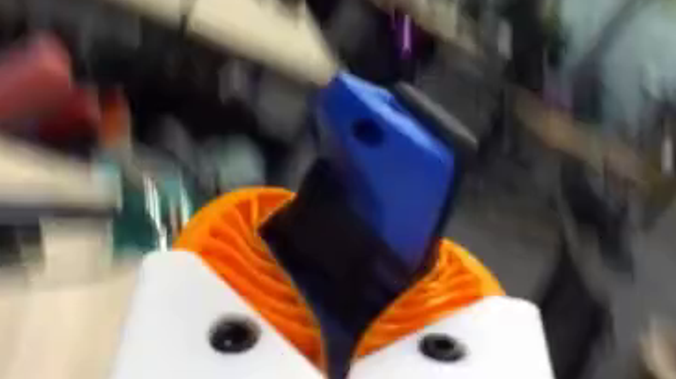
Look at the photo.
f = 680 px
(1) For pixel [663, 213] and the screwdriver located at [384, 174], whose distance to the camera is larger?
Solution: Pixel [663, 213]
(2) How far into the scene is pixel [613, 259], counting from the camera? (Unit: mm) Roughly is fine.
Solution: About 4678 mm
(3) which of pixel [60, 280] and pixel [388, 322] does the camera see from farther away
Solution: Pixel [60, 280]
(4) Check if pixel [399, 156] is closer to camera than pixel [10, 71]. (Y/N)
Solution: Y
(5) Based on this photo, what's the distance between the screwdriver located at [384, 174] and pixel [613, 259]? (Unit: mm) Roughly is fine.
Solution: About 4894 mm
(6) How far back from the lens is pixel [478, 43]? (Unit: mm) Roughly is fine.
Solution: About 4864 mm
